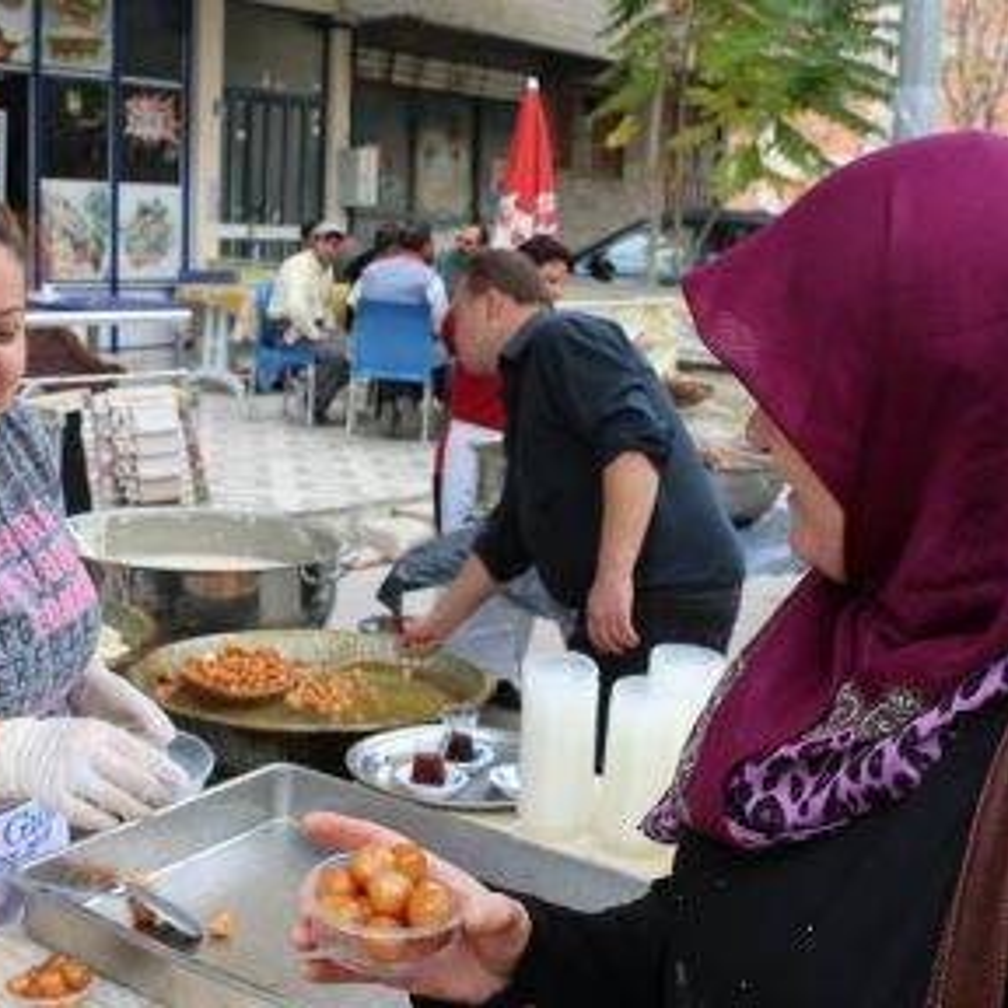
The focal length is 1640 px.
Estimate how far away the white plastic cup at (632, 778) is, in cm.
260.2
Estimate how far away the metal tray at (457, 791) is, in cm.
306.0
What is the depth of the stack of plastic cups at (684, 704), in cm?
260.2
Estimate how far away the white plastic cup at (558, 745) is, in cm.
269.1
